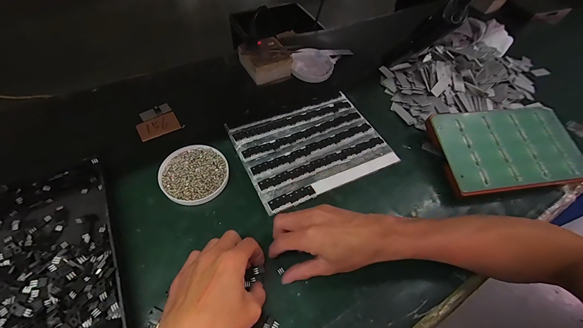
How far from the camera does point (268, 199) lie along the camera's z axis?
0.368 meters

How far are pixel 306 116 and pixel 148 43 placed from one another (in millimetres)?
1780

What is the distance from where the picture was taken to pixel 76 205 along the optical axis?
341mm

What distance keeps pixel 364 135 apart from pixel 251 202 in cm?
23.3

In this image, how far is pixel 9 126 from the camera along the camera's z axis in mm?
493

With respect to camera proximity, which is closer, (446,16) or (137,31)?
(446,16)

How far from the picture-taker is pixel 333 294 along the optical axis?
12.25 inches

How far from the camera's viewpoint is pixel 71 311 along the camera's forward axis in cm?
27.0

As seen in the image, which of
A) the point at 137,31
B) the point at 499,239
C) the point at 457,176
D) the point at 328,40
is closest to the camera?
the point at 499,239

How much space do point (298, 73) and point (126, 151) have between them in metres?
0.401

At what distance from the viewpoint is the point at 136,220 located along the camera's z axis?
13.48 inches

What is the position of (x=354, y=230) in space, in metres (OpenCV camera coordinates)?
(0.071, 0.075, 0.279)

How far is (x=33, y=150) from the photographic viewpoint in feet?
1.715

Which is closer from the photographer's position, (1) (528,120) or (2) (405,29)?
(1) (528,120)

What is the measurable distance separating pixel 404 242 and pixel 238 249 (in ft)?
0.601

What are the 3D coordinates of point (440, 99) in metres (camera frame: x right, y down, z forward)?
(0.298, -0.128, 0.498)

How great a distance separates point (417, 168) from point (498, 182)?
0.372 ft

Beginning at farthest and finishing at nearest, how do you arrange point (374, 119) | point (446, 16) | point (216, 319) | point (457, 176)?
point (374, 119), point (457, 176), point (446, 16), point (216, 319)

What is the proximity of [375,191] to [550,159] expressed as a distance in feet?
0.996

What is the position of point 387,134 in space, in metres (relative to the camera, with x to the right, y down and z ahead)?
(0.178, -0.055, 0.460)

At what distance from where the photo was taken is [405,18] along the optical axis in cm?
69.3

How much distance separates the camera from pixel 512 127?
1.411 feet

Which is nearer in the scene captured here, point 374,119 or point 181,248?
point 181,248
